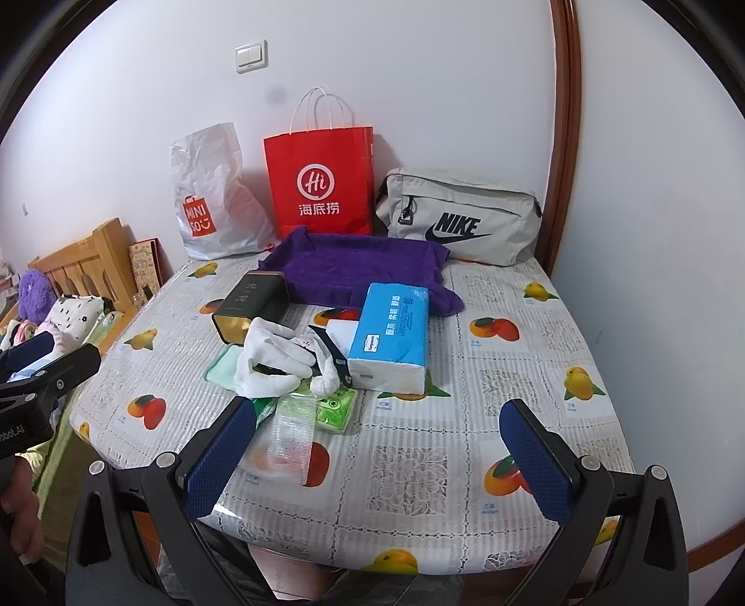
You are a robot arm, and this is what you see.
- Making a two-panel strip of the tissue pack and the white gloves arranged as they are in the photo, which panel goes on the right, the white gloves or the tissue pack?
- The tissue pack.
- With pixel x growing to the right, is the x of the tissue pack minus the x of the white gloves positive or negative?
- Positive.
